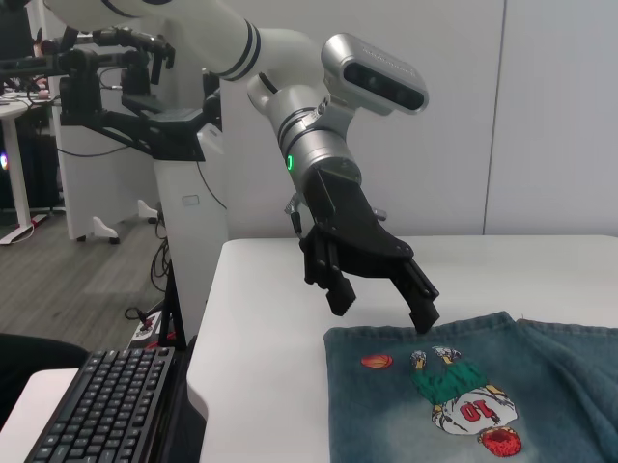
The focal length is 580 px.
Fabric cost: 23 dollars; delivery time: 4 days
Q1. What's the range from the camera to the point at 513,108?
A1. 33 in.

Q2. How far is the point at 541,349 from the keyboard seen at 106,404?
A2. 23 in.

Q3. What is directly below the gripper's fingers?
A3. A blue denim-like cloth

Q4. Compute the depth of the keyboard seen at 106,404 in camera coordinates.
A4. 32 in.

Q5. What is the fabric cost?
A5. 23 dollars

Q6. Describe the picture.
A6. A silver and black robot arm reaches over a white table toward a blue cloth with a colorful cartoon figure on it, with a black keyboard at the lower left and a grey floor behind.

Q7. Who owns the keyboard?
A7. The photo can't show who owns the keyboard.

